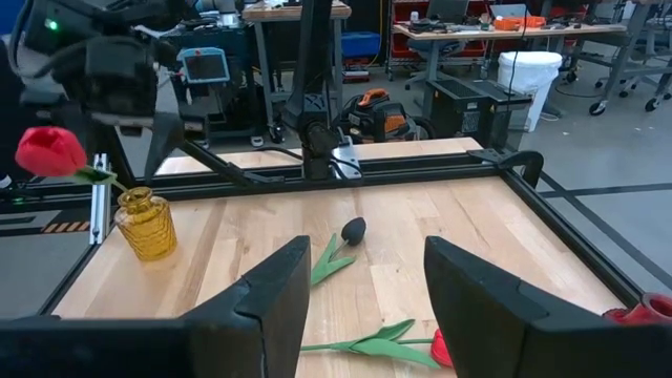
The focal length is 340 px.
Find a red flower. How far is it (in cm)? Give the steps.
Pixel: (47, 152)
Opposite edges: (69, 176), (74, 136)
Size in pixels = √((74 − 69)² + (176 − 136)²) = 40 px
Real size ≈ 4.1 cm
Depth = focal length × real size / size in pixels = 340 × 4.1 / 40 = 34.8 cm
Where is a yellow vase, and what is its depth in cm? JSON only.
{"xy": [145, 223], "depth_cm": 48.0}
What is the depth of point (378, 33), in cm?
414.7
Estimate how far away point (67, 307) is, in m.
0.441
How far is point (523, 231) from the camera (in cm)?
53.8
